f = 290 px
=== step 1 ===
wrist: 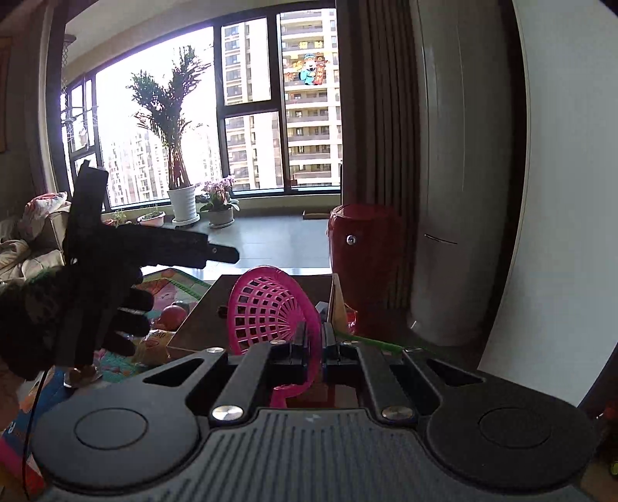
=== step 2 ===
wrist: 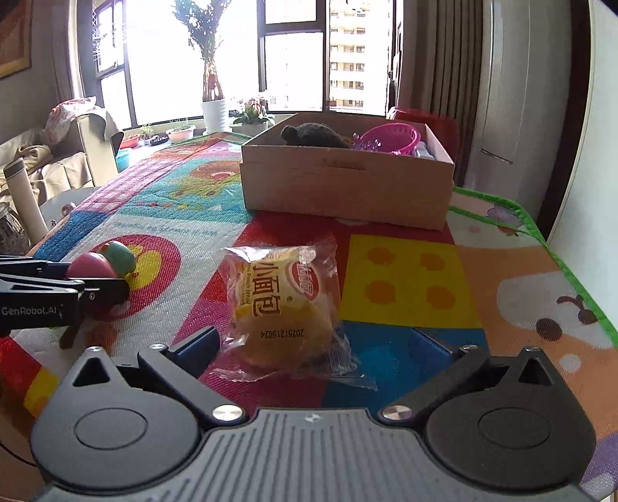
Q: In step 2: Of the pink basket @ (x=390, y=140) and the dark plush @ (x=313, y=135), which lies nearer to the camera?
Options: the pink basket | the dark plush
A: the dark plush
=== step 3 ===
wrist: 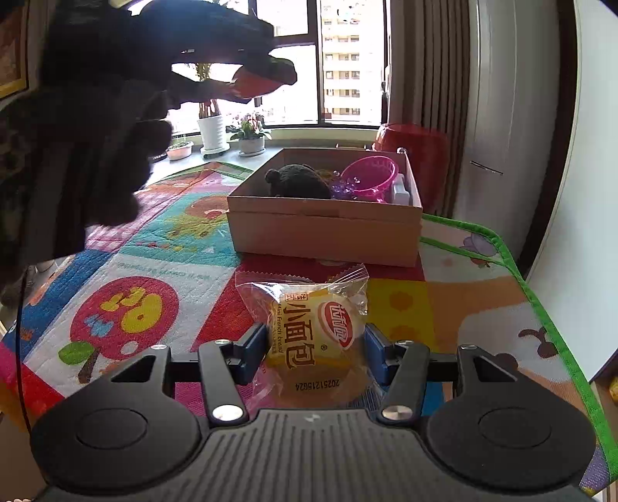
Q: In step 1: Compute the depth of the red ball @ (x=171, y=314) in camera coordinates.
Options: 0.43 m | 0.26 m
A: 0.43 m
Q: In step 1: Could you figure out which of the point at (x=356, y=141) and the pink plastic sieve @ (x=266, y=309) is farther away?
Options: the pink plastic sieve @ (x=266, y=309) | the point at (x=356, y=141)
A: the point at (x=356, y=141)
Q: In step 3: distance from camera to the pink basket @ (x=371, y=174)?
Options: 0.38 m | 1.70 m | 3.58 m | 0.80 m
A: 0.38 m
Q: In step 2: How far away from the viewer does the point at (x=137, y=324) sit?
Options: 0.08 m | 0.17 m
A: 0.17 m
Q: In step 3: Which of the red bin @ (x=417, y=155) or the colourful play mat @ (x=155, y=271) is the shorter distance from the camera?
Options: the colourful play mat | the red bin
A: the colourful play mat
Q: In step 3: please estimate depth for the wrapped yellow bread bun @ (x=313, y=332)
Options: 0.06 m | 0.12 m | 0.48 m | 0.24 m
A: 0.12 m
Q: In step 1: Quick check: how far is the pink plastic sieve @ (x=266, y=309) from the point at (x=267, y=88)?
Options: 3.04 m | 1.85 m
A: 3.04 m
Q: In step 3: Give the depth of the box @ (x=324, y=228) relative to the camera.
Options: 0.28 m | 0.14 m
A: 0.28 m
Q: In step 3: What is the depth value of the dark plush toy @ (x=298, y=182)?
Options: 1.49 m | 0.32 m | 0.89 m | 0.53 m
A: 0.32 m
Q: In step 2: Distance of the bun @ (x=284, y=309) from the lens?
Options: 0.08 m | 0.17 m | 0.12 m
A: 0.12 m
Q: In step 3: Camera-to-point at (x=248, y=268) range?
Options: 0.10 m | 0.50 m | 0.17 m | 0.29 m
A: 0.29 m
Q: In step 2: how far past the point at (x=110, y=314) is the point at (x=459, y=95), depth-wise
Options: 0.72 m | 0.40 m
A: 0.72 m
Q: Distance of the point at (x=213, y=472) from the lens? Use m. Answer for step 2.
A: 0.04 m
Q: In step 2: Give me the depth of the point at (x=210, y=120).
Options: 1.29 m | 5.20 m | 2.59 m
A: 2.59 m
